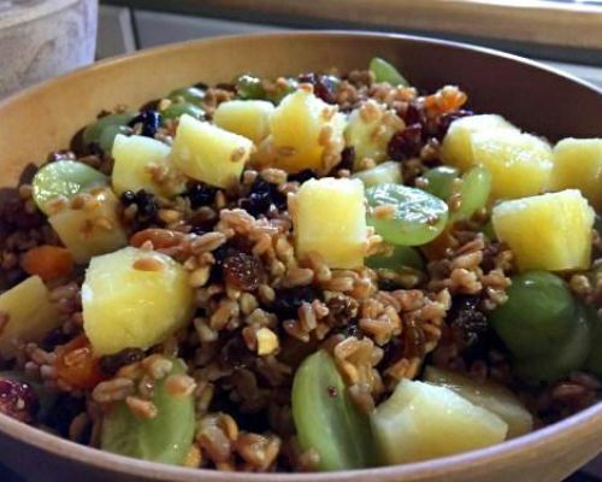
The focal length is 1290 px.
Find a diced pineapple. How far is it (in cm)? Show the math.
Position in the image: (431, 424)
Endpoints: (372, 423), (507, 425)
Apparent size = sqrt((507 - 372)^2 + (425 - 423)^2) = 135 px
Actual size: about 2.3 cm
Distance = focal length * actual size / apparent size = 1290 * 2.3 / 135 = 22.0 cm
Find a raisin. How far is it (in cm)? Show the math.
Position in the image: (467, 322)
Endpoints: (462, 295), (472, 347)
Apparent size = sqrt((472 - 462)^2 + (347 - 295)^2) = 53 px
Actual size: about 1.0 cm
Distance = focal length * actual size / apparent size = 1290 * 1.0 / 53 = 24.3 cm
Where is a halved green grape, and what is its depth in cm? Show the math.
Position in the image: (329, 416)
Endpoints: (305, 359), (352, 468)
Apparent size = sqrt((352 - 305)^2 + (468 - 359)^2) = 119 px
Actual size: about 2.1 cm
Distance = focal length * actual size / apparent size = 1290 * 2.1 / 119 = 22.8 cm
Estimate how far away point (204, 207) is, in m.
0.27
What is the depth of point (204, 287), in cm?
24.3
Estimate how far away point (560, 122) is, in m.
0.31
